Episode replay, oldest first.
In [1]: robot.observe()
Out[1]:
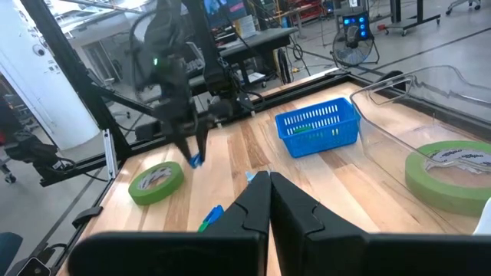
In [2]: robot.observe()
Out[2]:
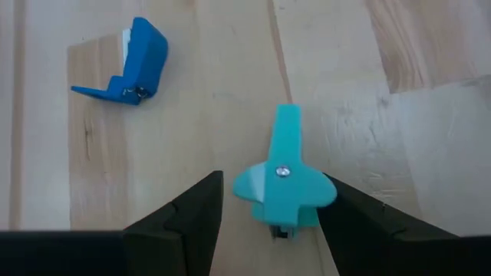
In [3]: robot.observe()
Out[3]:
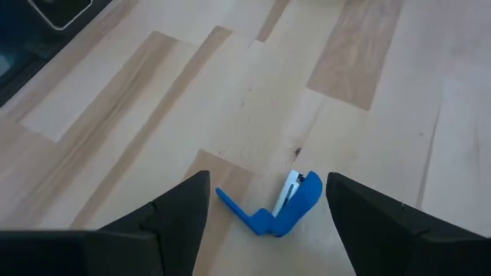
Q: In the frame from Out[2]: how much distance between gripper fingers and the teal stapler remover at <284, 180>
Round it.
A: About 5 cm
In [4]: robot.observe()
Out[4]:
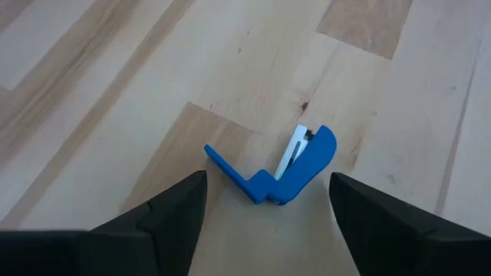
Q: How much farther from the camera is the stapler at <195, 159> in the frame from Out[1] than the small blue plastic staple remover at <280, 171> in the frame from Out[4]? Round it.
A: 38 cm
